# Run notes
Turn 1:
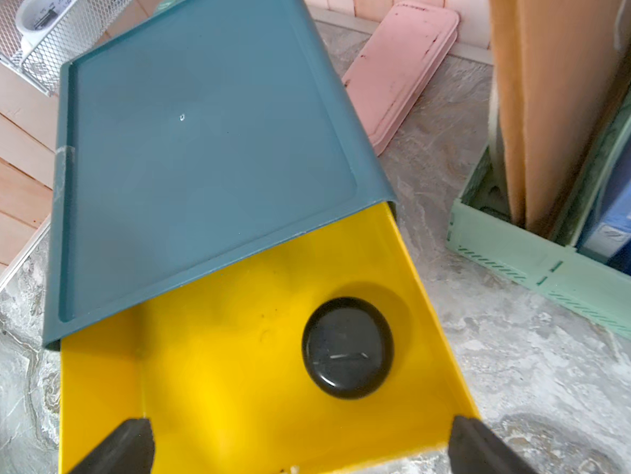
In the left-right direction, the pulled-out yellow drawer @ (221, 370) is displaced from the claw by 5 centimetres to the left.
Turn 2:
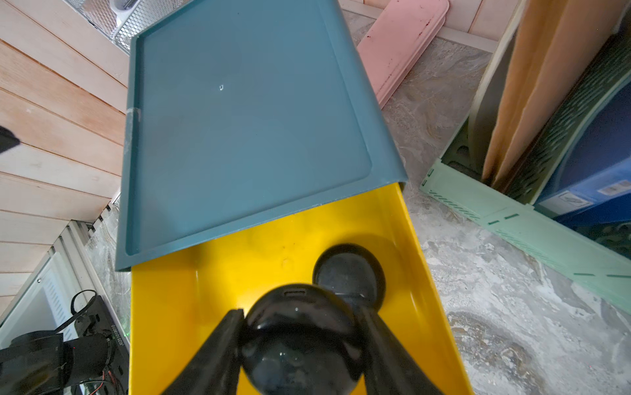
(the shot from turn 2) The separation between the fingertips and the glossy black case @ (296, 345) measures 2 centimetres.
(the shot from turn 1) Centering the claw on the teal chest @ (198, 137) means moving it 6 centimetres to the left and 4 centimetres up.
